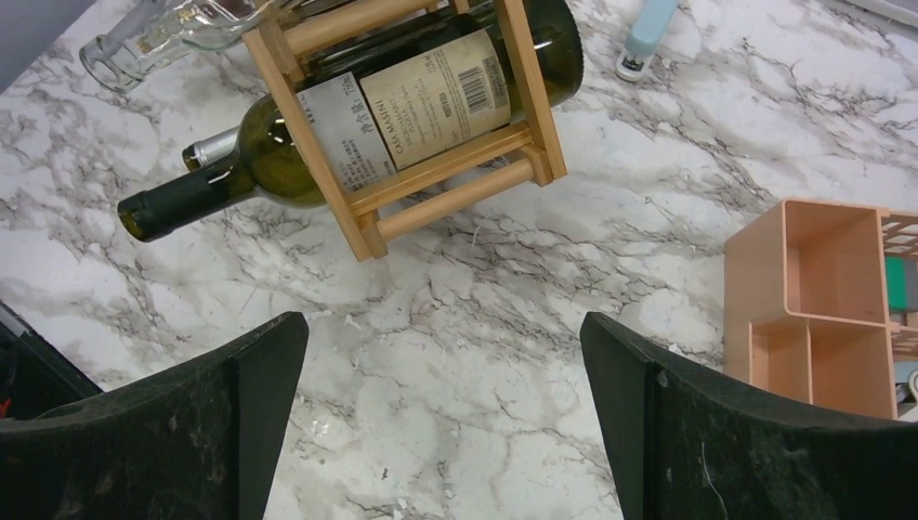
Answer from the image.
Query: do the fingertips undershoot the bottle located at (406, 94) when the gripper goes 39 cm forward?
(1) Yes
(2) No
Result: 2
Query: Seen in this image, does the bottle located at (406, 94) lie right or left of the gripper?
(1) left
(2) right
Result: 1
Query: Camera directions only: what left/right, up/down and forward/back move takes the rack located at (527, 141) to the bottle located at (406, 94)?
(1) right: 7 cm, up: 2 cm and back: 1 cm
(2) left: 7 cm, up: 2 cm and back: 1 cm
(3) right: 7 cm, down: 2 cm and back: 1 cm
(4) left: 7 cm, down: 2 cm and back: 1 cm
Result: 2
